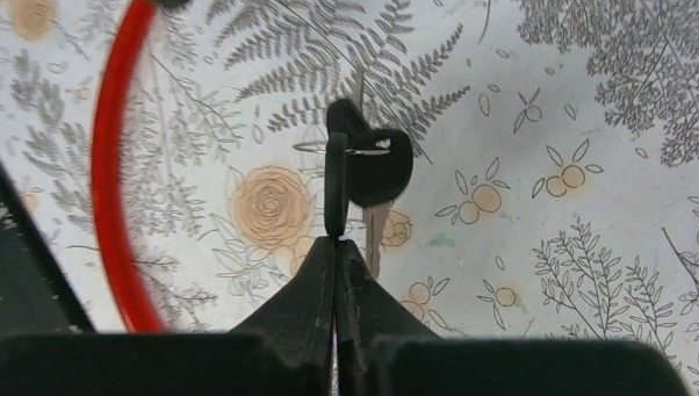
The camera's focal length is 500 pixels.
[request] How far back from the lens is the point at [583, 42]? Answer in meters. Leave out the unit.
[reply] 0.214
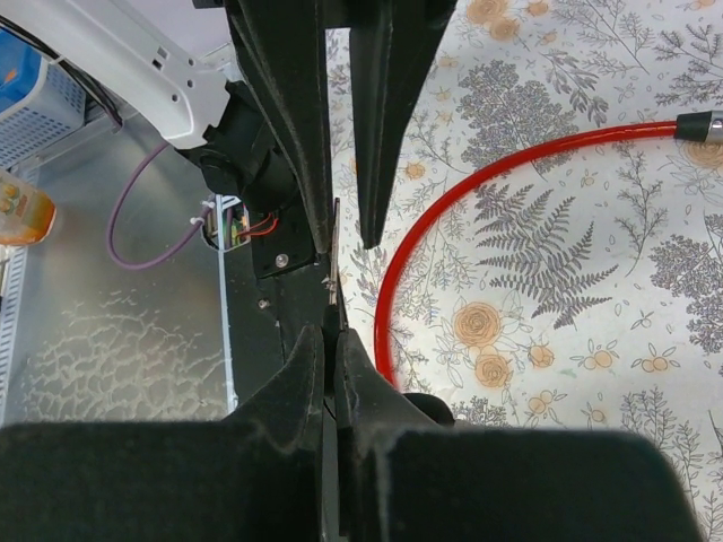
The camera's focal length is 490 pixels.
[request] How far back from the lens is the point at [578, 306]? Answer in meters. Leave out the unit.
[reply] 0.399
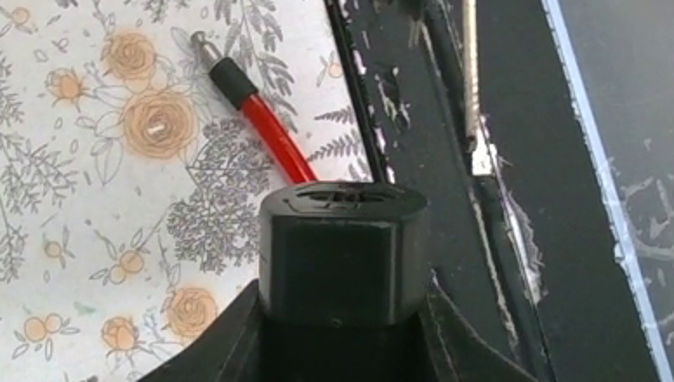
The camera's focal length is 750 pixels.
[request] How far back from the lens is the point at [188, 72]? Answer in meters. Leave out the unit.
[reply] 0.423
